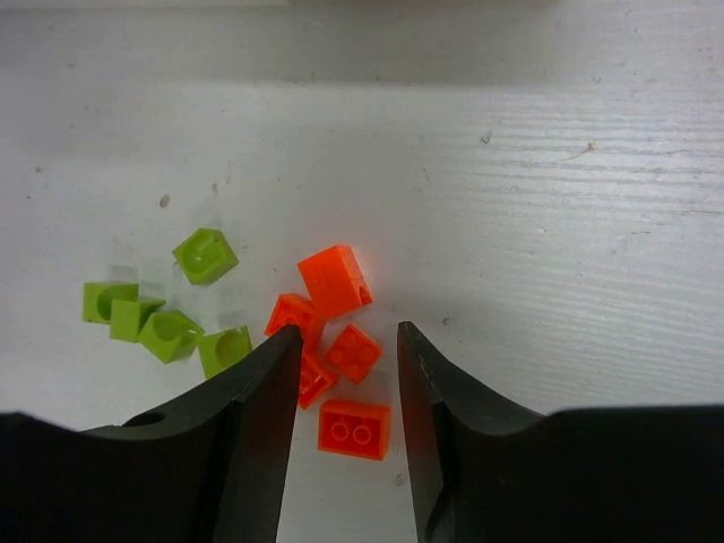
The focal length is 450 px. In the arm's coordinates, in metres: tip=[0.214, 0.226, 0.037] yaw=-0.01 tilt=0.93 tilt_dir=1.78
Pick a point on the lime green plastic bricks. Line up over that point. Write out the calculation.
Lime green plastic bricks: at (205, 255)
Where the gripper would land: (359, 329)
Gap right in the picture ≈ -0.058 m
Gap up in the picture ≈ 0.028 m
Picture right, in the arm's axes = (cos(yaw), sin(yaw)) = (cos(-0.01), sin(-0.01)) = (1.000, -0.010)
Picture up, in the arm's axes = (-sin(yaw), cos(yaw)) = (0.010, 1.000)
Move = gap right × picture right + gap up × picture up = -0.058 × (1.000, -0.010) + 0.028 × (0.010, 1.000) = (-0.058, 0.029) m
Goal = tip + move = (0.214, 0.226) + (-0.058, 0.029) = (0.156, 0.255) m
Length of the move = √((-0.058)² + 0.029²) = 0.065 m
Lined up before moving (within 0.02 m)? 0.065 ≥ 0.02, so no
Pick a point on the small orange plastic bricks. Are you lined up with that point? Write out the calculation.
Small orange plastic bricks: at (335, 281)
Where the gripper would land: (359, 329)
Gap right in the picture ≈ -0.004 m
Gap up in the picture ≈ 0.017 m
Picture right, in the arm's axes = (cos(yaw), sin(yaw)) = (cos(-0.01), sin(-0.01)) = (1.000, -0.010)
Picture up, in the arm's axes = (-sin(yaw), cos(yaw)) = (0.010, 1.000)
Move = gap right × picture right + gap up × picture up = -0.004 × (1.000, -0.010) + 0.017 × (0.010, 1.000) = (-0.004, 0.017) m
Goal = tip + move = (0.214, 0.226) + (-0.004, 0.017) = (0.210, 0.243) m
Length of the move = √((-0.004)² + 0.017²) = 0.017 m
Lined up (within 0.02 m)? 0.017 < 0.02, so yes
